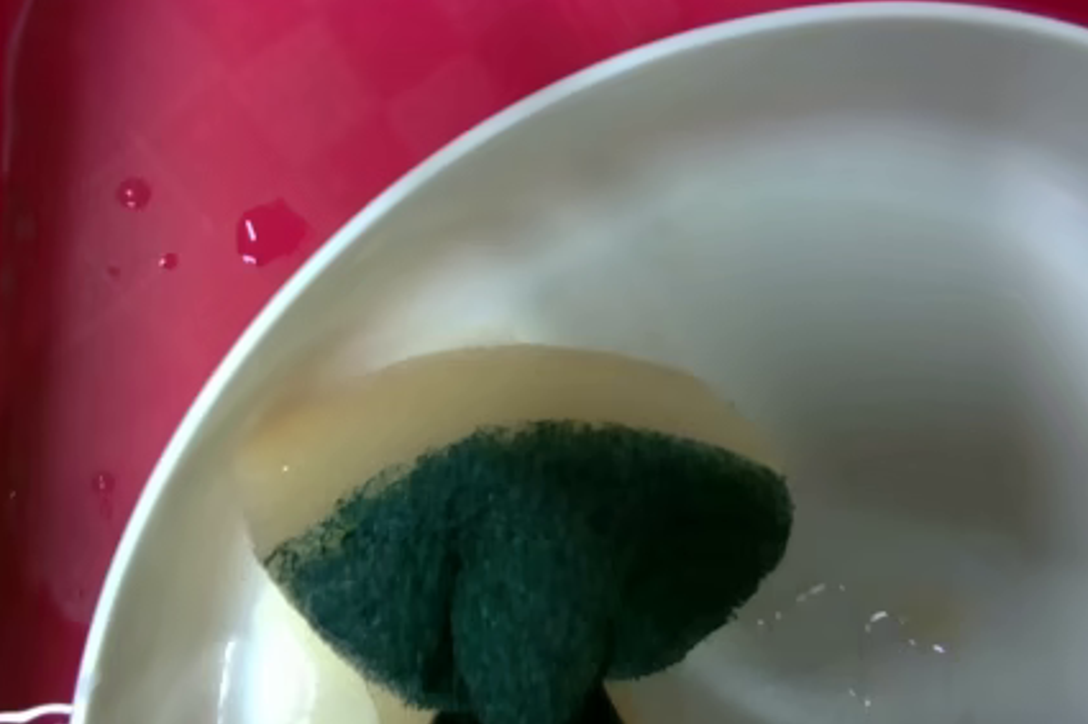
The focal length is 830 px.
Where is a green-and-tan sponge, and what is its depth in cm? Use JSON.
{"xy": [520, 571], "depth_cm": 7.6}
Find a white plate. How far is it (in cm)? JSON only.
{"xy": [920, 213], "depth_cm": 10.2}
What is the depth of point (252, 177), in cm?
9.6
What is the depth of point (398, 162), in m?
0.099
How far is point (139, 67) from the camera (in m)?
0.091
